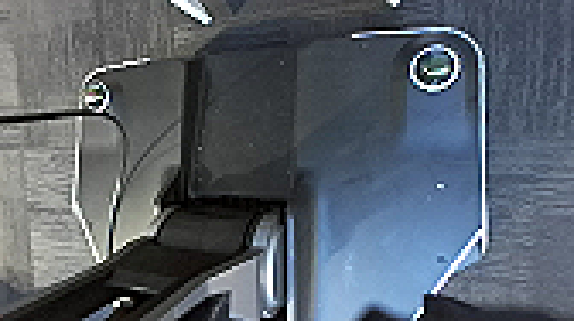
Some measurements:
Could you estimate how far the spot at (483, 29) is from the camera?
A. 59.0 centimeters
B. 30.2 centimeters
A
What's the spatial distance between the spot at (548, 257) and the spot at (483, 29)?
A. 16.1 centimeters
B. 47.4 centimeters
C. 81.1 centimeters
D. 27.7 centimeters
B
Distance of the spot at (493, 298) from the lens?
A. 62.4 centimeters
B. 29.8 centimeters
A
Compare the spot at (162, 76) with the spot at (449, 131): which one is closer to the camera?
A. the spot at (162, 76)
B. the spot at (449, 131)
B
